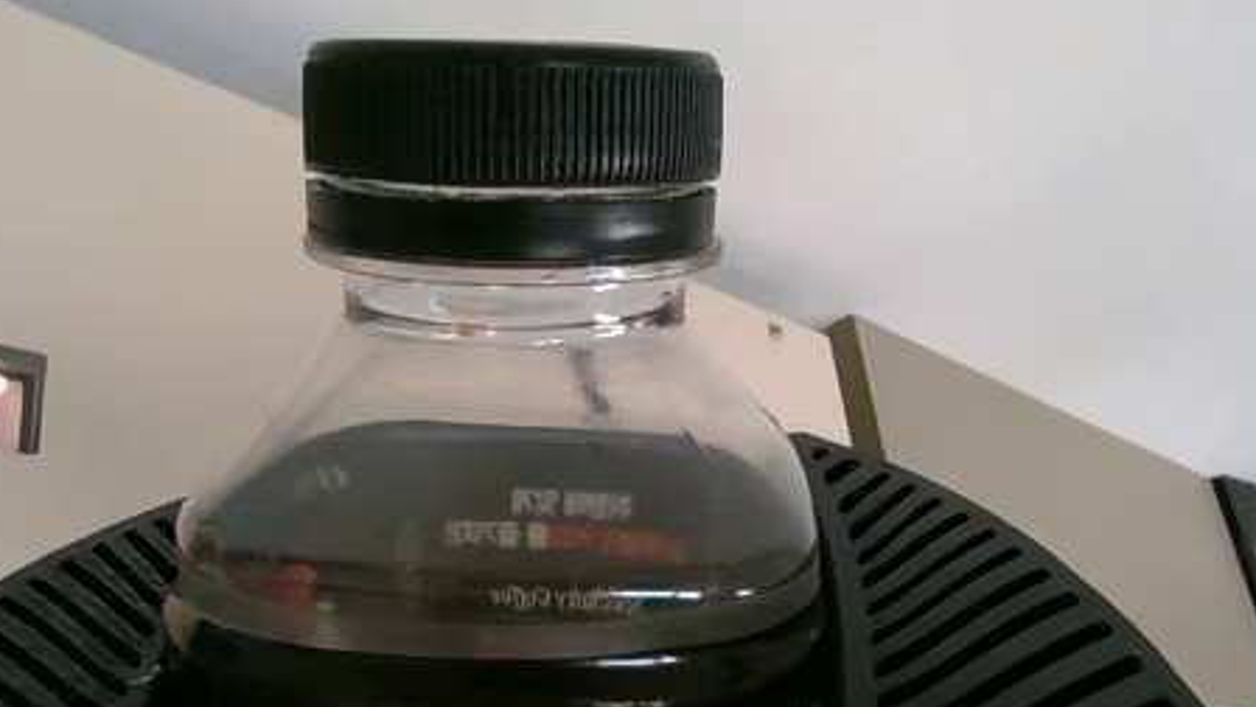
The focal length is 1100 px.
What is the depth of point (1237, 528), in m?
1.554
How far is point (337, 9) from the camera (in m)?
0.660
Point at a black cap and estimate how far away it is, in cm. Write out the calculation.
Position in the image: (604, 127)
Endpoints: (509, 261), (512, 42)
Apparent span = √((512 − 509)² + (261 − 42)²) = 219 px
Physical span ≈ 1.7 cm
Distance = focal length × physical span / apparent span = 1100 × 1.7 / 219 = 8.5 cm
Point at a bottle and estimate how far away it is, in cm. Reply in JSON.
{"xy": [492, 610], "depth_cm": 8.5}
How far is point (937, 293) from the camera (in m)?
1.033
